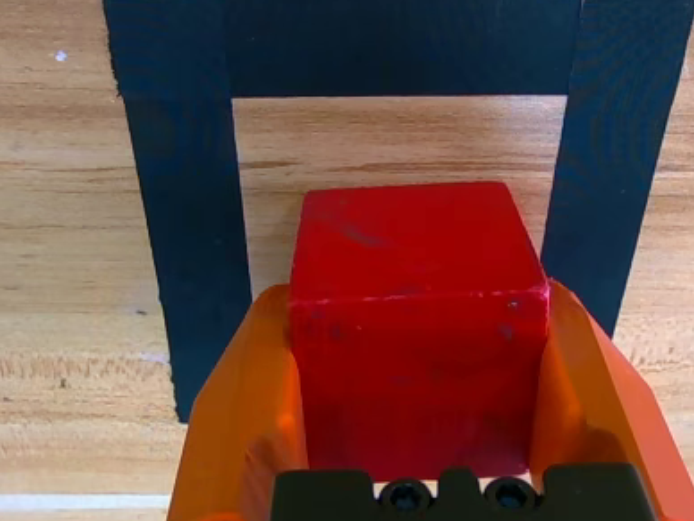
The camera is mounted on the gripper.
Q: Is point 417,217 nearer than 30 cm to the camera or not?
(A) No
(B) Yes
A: (B) Yes
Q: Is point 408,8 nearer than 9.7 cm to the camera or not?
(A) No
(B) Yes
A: (A) No
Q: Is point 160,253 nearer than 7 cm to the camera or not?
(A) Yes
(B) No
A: (B) No
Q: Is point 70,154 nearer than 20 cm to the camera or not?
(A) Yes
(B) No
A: (A) Yes
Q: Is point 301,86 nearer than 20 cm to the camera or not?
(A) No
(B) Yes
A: (B) Yes
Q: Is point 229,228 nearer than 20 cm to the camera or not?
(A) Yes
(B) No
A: (A) Yes
